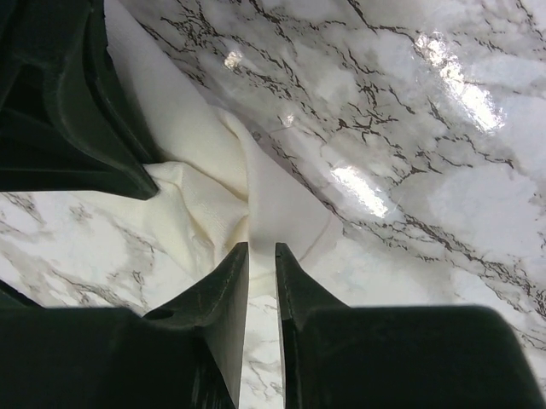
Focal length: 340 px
Should the TCP slide left or right to align with the cloth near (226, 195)? Tell me briefly. -> Left for the cloth.
Measured only along the gripper's pointing direction, how far away from the fingertips is the cloth in m? Tell me briefly. -> 0.029 meters more.
